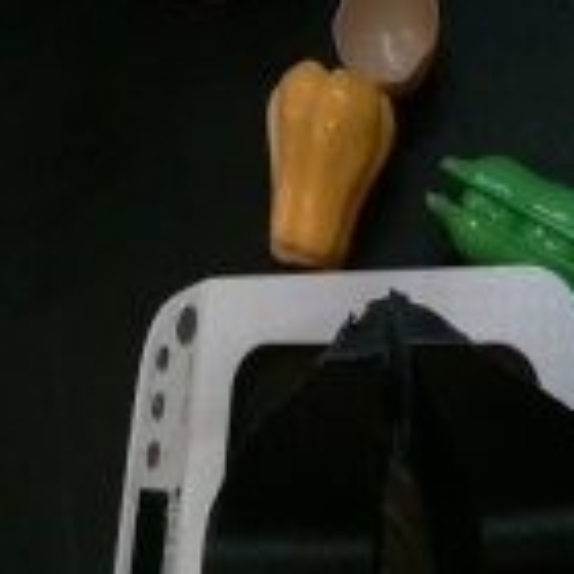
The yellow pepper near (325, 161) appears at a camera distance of 23.9 cm.
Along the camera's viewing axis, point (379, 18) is 25.4 cm out.
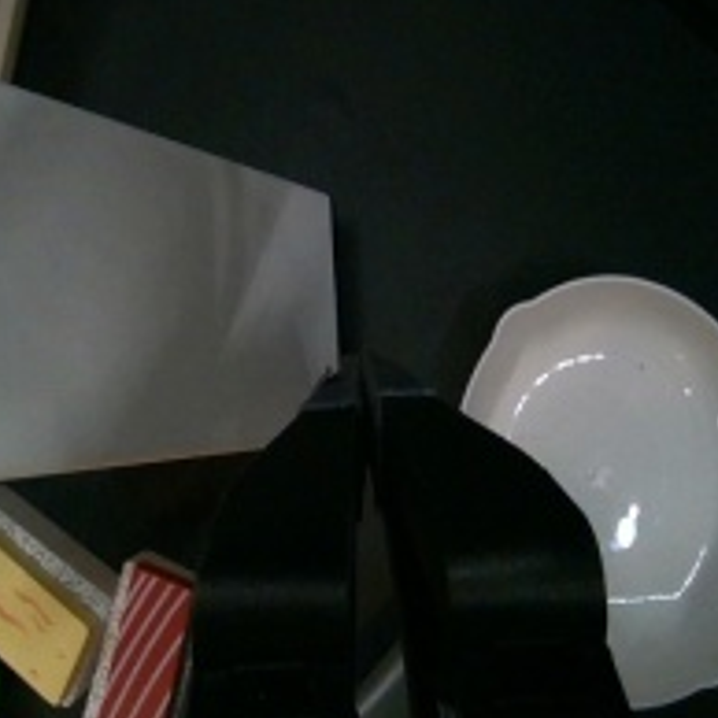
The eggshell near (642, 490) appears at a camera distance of 21.8 cm.
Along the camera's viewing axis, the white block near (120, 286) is 15.1 cm out.
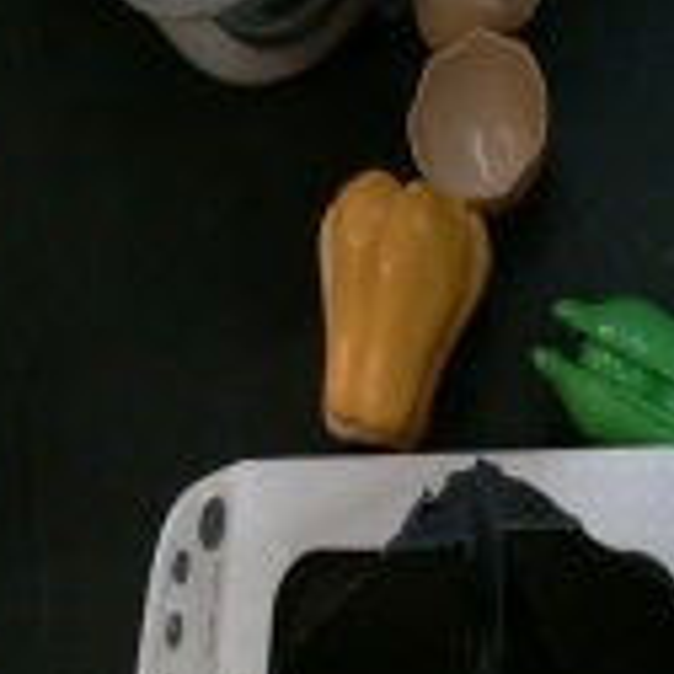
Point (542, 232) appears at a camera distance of 25.4 cm.
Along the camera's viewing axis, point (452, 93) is 25.6 cm out.
